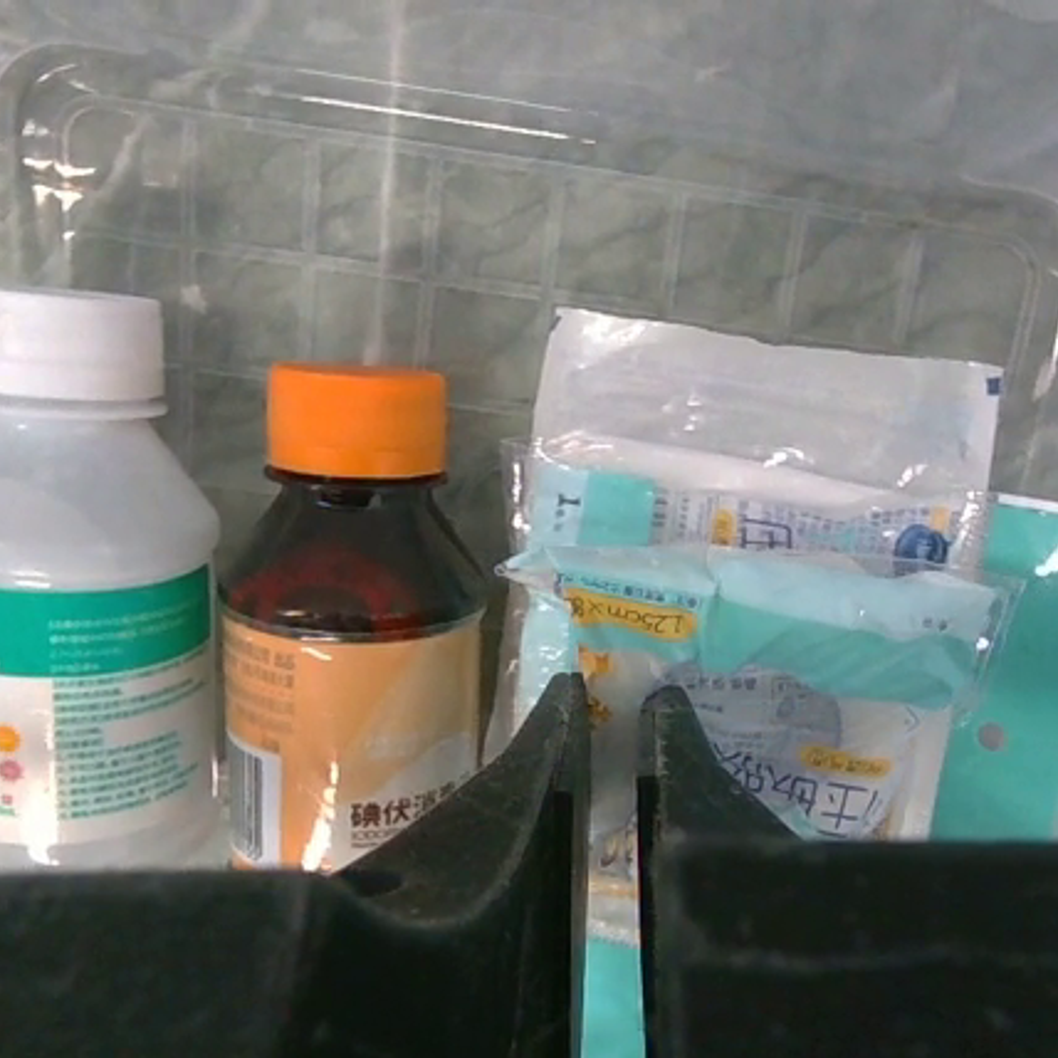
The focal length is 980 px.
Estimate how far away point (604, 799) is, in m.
0.154
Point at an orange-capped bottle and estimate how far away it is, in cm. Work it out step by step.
Position in the image: (354, 594)
Opposite edges: (223, 616), (480, 616)
Apparent size = 480 - 223 = 257 px
True size ~ 4.0 cm
Distance from the camera = focal length * true size / apparent size = 980 * 4.0 / 257 = 15.3 cm
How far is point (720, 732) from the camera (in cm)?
15.6
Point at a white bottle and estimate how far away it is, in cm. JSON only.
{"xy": [63, 537], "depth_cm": 14.9}
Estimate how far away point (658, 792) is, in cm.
9.9
